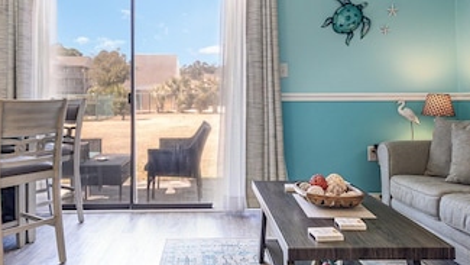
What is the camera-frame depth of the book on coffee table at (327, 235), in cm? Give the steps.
Opposite edges: (308, 235), (342, 234)
True size across the view ≈ 12.3 cm
Size in pixels = √((342 − 308)² + (235 − 234)²) = 34 px
Focal length ≈ 400 px
Depth = focal length × true size / size in pixels = 400 × 12.3 / 34 = 144.7 cm
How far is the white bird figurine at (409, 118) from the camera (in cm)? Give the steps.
Opposite edges: (396, 102), (414, 138)
True size across the view ≈ 35.0 cm
Size in pixels = √((414 − 396)² + (138 − 102)²) = 40 px
Depth = focal length × true size / size in pixels = 400 × 35.0 / 40 = 350.0 cm
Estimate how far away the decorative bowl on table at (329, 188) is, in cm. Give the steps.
Opposite edges: (296, 191), (362, 192)
True size across the view ≈ 31.0 cm
Size in pixels = √((362 − 296)² + (192 − 191)²) = 66 px
Depth = focal length × true size / size in pixels = 400 × 31.0 / 66 = 187.9 cm
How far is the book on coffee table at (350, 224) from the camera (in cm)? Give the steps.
Opposite edges: (334, 224), (366, 224)
True size across the view ≈ 12.3 cm
Size in pixels = 366 − 334 = 32 px
Depth = focal length × true size / size in pixels = 400 × 12.3 / 32 = 153.8 cm
